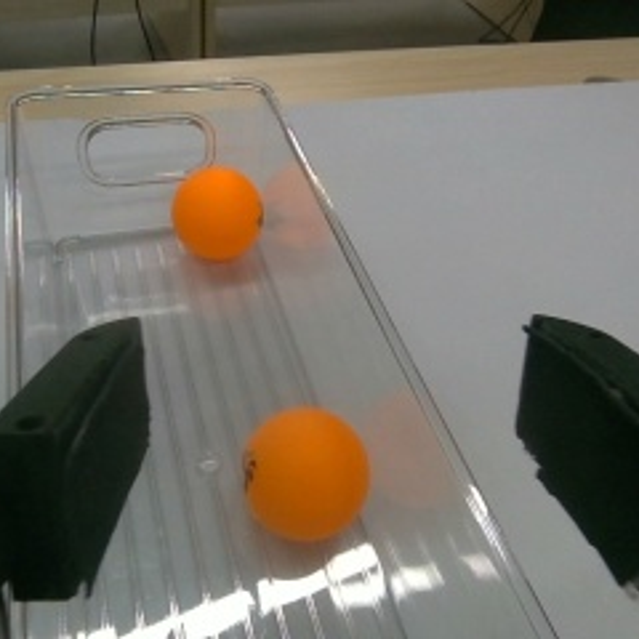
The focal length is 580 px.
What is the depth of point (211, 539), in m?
0.19
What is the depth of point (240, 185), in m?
0.24
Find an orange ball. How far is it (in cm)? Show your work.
Pixel: (307, 461)
Opposite edges: (306, 408), (306, 539)
Span in pixels = 539 - 408 = 131 px
True span: about 3.9 cm
Distance from the camera = focal length * true span / span in pixels = 580 * 3.9 / 131 = 17.3 cm
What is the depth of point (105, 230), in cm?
27.2
